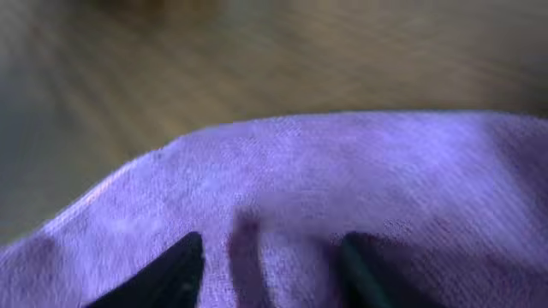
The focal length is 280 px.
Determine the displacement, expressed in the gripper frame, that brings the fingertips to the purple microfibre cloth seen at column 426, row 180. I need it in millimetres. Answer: Approximately 49 millimeters to the right, 27 millimeters up and 3 millimeters forward.
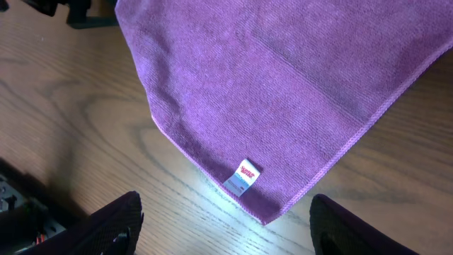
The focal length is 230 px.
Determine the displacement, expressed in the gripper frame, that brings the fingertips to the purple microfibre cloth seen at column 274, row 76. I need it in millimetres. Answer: Approximately 46 millimeters to the right, 24 millimeters up and 145 millimeters forward.
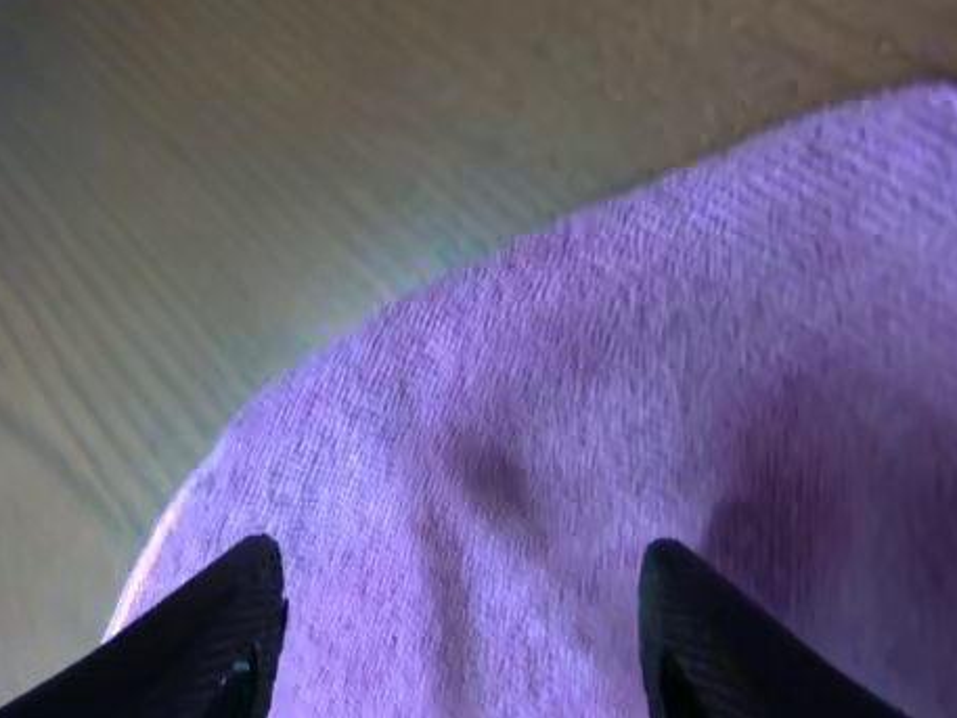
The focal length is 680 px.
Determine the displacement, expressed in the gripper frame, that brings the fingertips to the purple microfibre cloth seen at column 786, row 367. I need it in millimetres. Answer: Approximately 47 millimeters to the right, 28 millimeters up and 14 millimeters forward.
